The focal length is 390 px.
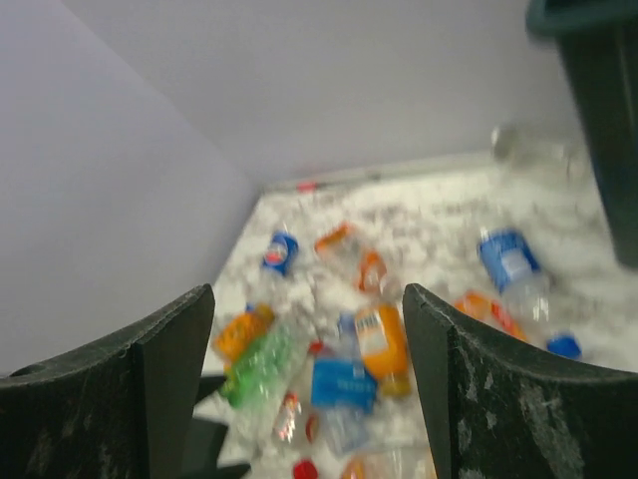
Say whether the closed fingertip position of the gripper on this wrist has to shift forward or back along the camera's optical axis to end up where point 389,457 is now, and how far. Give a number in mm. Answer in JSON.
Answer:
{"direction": "forward", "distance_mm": 268}

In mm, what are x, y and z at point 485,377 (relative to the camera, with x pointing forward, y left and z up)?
(74, -31, -26)

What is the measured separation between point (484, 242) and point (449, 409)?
0.454 metres

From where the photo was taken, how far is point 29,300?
2.188ft

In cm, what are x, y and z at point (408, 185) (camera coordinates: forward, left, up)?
(73.3, -16.1, 10.7)

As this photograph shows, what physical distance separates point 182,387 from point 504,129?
2.009 feet

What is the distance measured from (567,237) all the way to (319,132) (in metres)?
0.482

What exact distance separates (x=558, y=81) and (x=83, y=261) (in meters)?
0.835

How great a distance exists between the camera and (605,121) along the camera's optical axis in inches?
10.93

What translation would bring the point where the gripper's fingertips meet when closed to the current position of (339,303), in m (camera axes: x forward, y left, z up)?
(0.511, -0.035, -0.084)

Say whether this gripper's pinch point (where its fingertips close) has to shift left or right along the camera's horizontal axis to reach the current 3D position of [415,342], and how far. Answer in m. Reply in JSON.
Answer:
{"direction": "right", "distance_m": 0.037}

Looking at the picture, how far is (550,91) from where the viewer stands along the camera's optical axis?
529mm

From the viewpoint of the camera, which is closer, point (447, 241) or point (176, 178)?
point (447, 241)

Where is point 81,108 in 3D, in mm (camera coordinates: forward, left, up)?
(734, 458, 255)

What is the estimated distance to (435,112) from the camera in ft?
2.088

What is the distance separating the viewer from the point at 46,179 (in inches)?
27.14

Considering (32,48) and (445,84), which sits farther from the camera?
(32,48)

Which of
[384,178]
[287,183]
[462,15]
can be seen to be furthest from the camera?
[287,183]

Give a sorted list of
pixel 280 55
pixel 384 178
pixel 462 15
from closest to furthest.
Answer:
pixel 462 15
pixel 280 55
pixel 384 178

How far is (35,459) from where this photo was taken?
0.199 feet

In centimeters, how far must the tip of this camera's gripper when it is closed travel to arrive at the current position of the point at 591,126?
27.1

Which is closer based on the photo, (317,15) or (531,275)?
(531,275)

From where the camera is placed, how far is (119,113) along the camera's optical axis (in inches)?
31.02

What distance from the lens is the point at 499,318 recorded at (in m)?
0.445

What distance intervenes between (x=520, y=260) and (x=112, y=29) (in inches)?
32.57

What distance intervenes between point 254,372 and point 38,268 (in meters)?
0.433

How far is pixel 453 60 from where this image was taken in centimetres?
54.9
